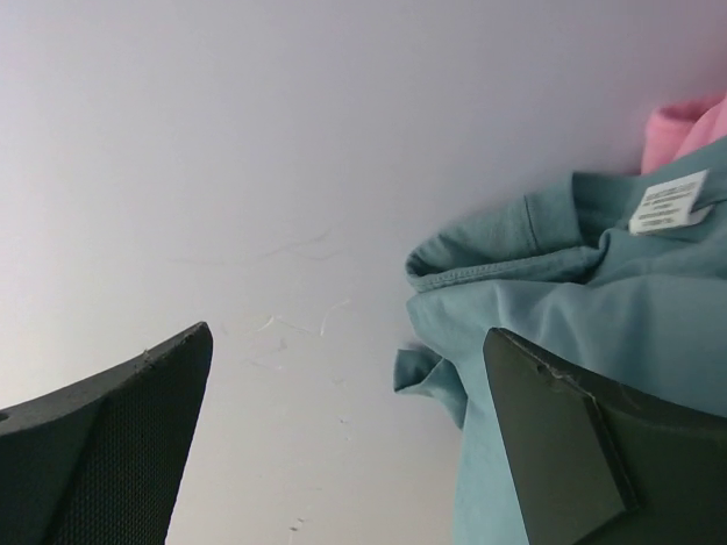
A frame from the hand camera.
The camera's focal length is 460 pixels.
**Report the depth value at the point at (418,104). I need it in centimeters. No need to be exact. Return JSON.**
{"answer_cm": 21}

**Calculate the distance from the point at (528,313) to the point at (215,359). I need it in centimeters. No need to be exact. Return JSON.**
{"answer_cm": 19}

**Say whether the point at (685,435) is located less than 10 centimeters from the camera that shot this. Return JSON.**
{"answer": true}

